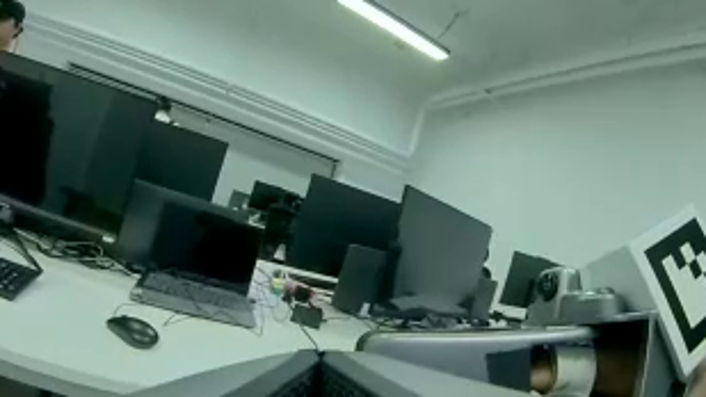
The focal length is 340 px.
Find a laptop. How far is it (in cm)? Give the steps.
Location: (202, 258)
Endpoints: (152, 247), (253, 275)
Size in pixels = √((253 - 152)² + (275 - 247)²) = 105 px
Physical size ≈ 30.9 cm
Depth = focal length × physical size / size in pixels = 340 × 30.9 / 105 = 100.1 cm
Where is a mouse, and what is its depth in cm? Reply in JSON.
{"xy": [135, 331], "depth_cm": 54.7}
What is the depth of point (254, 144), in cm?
404.2
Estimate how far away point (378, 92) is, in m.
4.022
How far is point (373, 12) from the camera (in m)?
2.664
